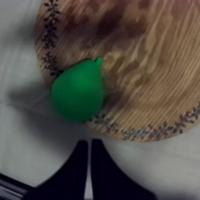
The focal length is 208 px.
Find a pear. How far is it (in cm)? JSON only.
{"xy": [78, 99], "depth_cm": 23.8}
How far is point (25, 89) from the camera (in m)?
0.30
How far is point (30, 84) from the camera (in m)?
0.30
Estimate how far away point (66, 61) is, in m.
0.28
